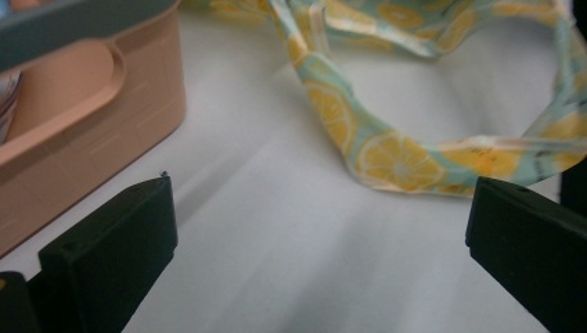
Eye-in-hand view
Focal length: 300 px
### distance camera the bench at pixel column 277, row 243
6.1 inches

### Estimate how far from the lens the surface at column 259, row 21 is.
10.4 inches

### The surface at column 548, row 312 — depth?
2.6 inches

